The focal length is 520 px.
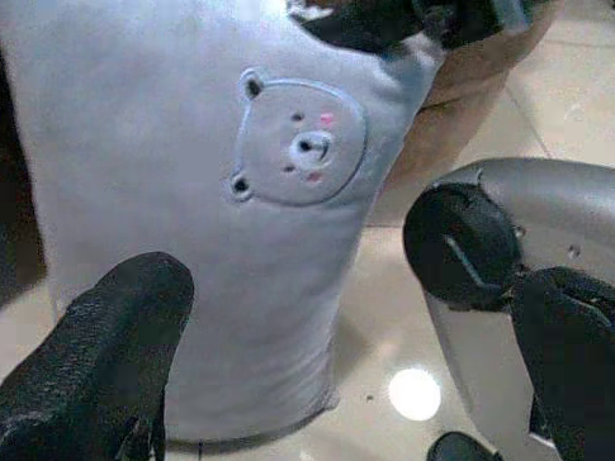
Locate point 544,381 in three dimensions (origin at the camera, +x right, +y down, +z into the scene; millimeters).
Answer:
(42, 27, 90)

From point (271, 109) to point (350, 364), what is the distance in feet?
1.469

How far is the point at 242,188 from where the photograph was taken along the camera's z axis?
1.030ft

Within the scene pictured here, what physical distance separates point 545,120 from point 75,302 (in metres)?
1.013

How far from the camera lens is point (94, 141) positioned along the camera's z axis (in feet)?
1.010

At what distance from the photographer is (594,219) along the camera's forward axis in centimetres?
27.5

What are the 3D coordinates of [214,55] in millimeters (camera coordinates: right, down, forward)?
(-51, -98, 290)

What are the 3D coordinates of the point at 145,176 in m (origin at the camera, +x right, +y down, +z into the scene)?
(-0.097, -0.032, 0.311)

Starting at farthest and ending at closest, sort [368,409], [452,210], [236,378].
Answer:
[368,409] > [236,378] > [452,210]

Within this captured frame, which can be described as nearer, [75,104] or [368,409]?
[75,104]

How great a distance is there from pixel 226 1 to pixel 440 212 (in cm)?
18.1

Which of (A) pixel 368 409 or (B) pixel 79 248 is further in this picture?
(A) pixel 368 409

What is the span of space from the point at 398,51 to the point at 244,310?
199 millimetres

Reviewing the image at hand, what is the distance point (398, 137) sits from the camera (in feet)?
1.070

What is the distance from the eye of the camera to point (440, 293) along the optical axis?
356 millimetres

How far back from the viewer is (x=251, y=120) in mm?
300

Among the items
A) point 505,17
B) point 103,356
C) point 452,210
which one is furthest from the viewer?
point 452,210

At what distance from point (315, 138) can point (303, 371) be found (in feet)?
0.781

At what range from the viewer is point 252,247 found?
334 millimetres

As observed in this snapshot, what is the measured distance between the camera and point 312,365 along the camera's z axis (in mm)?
466

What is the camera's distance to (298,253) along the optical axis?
0.343 metres
